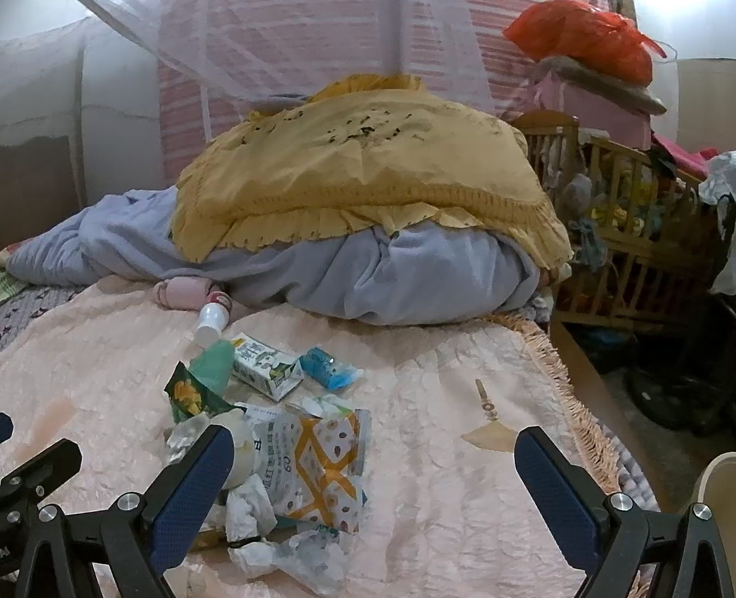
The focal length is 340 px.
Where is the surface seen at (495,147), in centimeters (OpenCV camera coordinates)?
(20.6, -25.2, 48.6)

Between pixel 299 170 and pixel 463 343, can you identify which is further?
pixel 299 170

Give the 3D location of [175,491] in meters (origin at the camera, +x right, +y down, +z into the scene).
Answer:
(-0.049, 0.047, 0.064)

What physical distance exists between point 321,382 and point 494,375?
207 mm

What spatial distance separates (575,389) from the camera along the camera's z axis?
1.163ft

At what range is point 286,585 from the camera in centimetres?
17.1

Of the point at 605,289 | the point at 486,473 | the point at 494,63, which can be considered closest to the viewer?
the point at 486,473

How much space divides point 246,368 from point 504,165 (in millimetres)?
466

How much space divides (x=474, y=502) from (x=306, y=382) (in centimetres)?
24.9

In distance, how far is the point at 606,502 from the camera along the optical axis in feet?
0.182

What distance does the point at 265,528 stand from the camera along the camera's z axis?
0.650ft

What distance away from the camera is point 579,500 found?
0.059 meters

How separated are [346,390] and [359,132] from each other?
0.390 metres

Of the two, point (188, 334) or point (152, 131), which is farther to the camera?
point (152, 131)

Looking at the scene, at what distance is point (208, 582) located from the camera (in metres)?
0.166

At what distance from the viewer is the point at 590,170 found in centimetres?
78.9

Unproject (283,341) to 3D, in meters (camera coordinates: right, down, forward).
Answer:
(-0.121, 0.060, 0.469)

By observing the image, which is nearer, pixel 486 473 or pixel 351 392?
pixel 486 473

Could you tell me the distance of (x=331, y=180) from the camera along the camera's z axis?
46.7 centimetres

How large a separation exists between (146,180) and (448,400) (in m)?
1.885

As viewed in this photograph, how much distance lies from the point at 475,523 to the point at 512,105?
5.413ft

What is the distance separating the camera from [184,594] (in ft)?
0.457

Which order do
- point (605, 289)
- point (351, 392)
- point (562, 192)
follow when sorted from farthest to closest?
1. point (605, 289)
2. point (562, 192)
3. point (351, 392)
